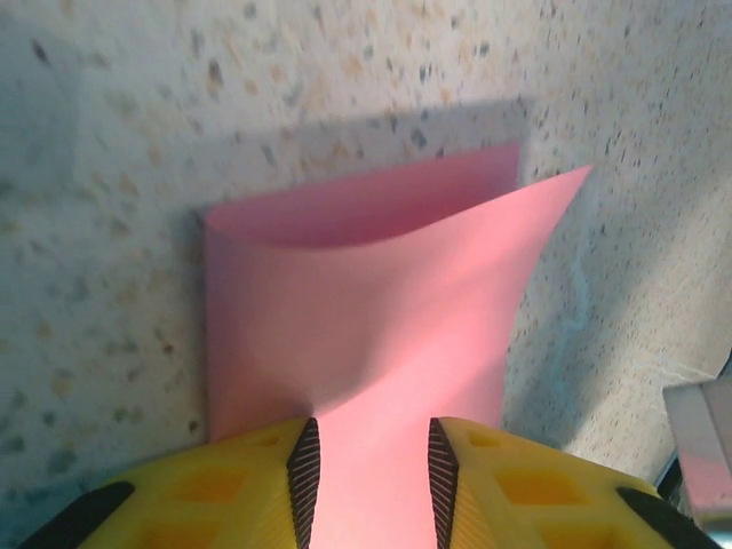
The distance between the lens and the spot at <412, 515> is 133 mm.
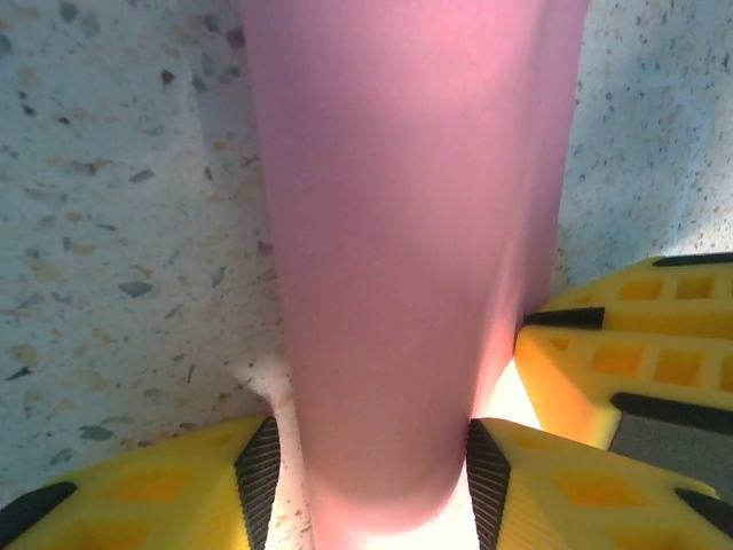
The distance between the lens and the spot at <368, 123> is 67 mm.
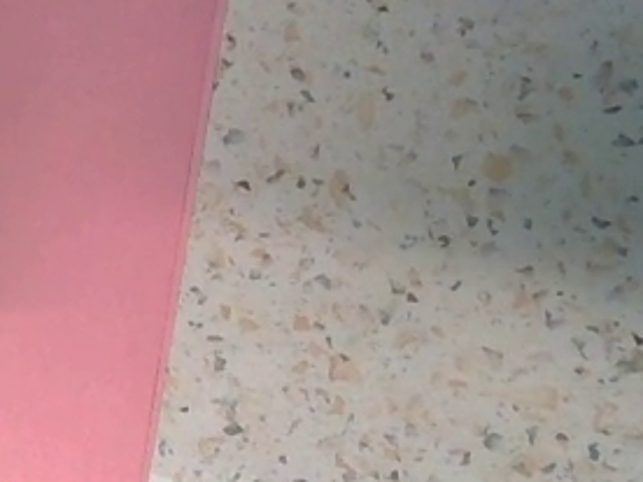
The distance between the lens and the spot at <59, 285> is 159 mm.
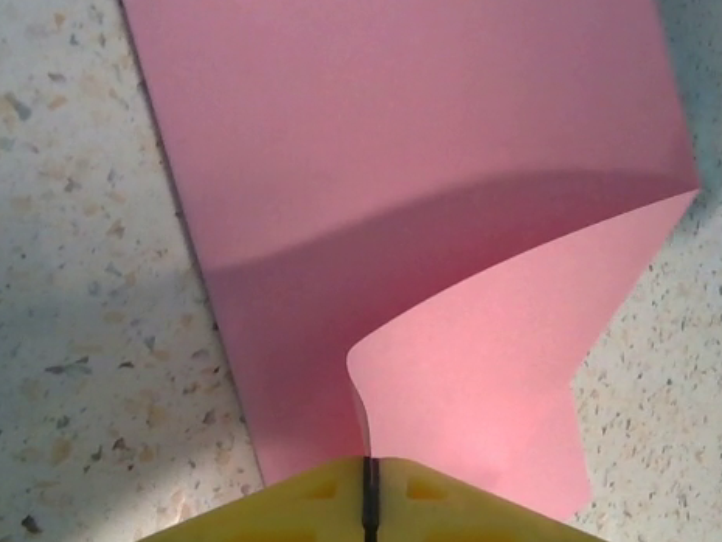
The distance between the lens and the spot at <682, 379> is 209 mm.
